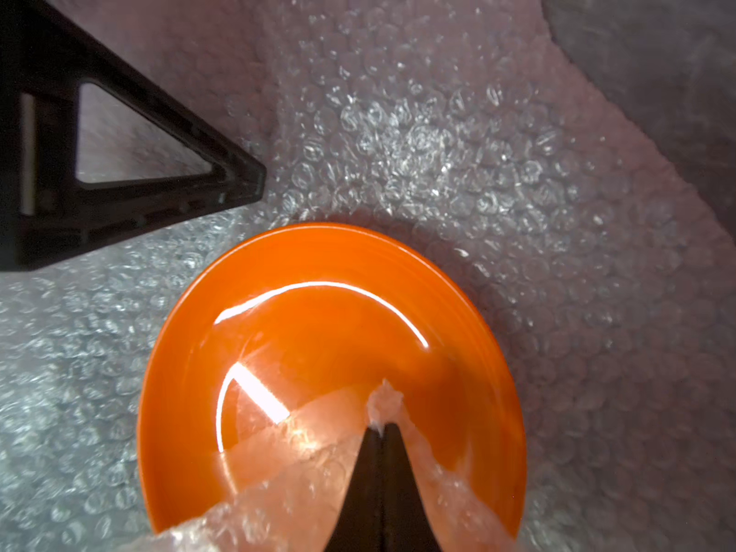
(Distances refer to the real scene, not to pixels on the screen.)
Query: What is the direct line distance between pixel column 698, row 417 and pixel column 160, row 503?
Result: 21.1 cm
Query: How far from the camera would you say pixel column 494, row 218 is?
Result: 12.8 cm
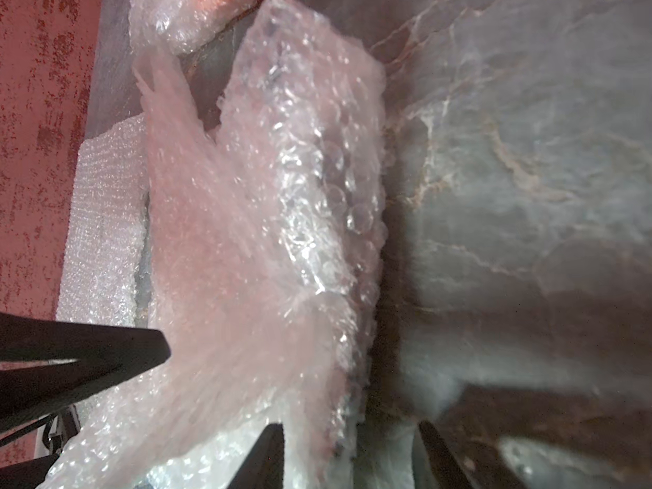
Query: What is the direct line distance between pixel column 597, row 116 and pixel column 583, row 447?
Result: 7.0 cm
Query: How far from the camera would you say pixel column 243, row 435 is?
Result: 13.5 cm
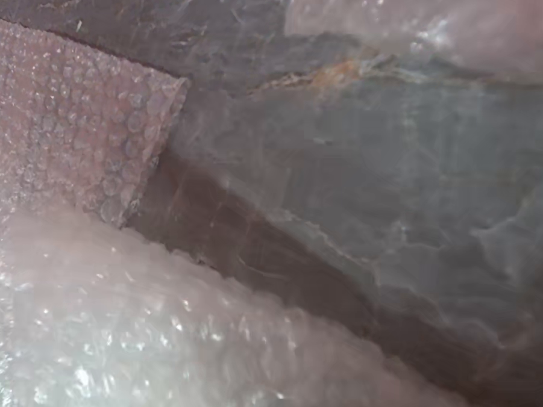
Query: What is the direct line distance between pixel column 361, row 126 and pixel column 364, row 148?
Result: 0.7 cm
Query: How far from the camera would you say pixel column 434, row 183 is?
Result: 12.8 cm
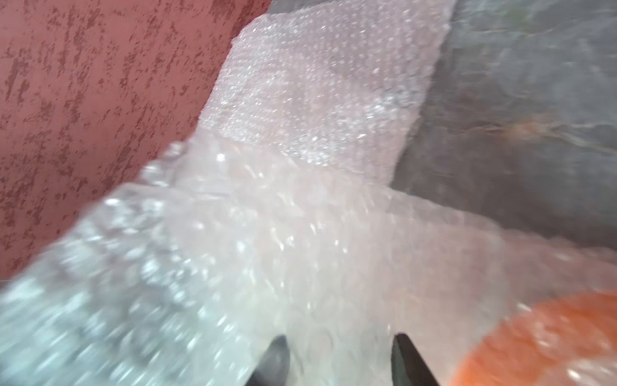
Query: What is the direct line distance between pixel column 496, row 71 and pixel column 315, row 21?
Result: 19.9 cm
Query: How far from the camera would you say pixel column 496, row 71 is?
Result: 14.8 cm
